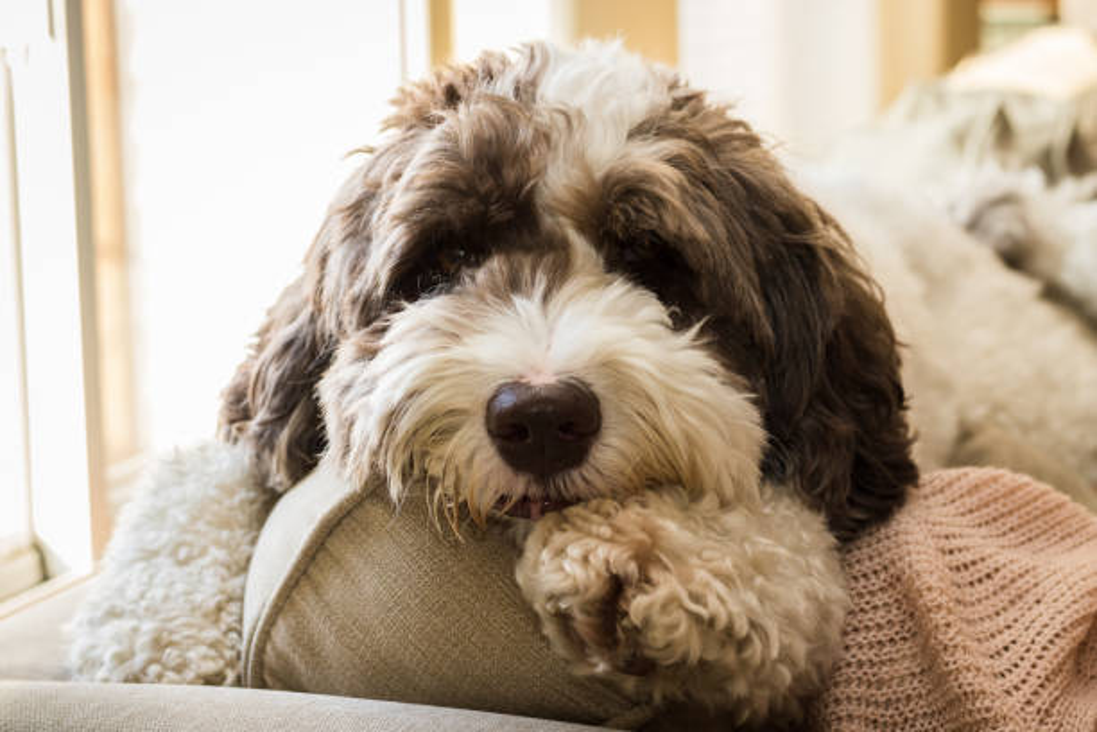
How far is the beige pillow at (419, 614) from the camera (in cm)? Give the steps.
Edges: (243, 667), (645, 713)
Physical span ~ 14.1 cm
Span in pixels = sqrt((645 - 243)**2 + (713 - 667)**2) = 405 px
Focal length ~ 1910 px
Depth = focal length * physical span / span in pixels = 1910 * 14.1 / 405 = 66.5 cm
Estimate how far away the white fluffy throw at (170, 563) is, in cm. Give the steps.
Edges: (205, 439), (205, 684)
Physical span ~ 9.2 cm
Span in pixels = 684 - 439 = 245 px
Depth = focal length * physical span / span in pixels = 1910 * 9.2 / 245 = 71.7 cm
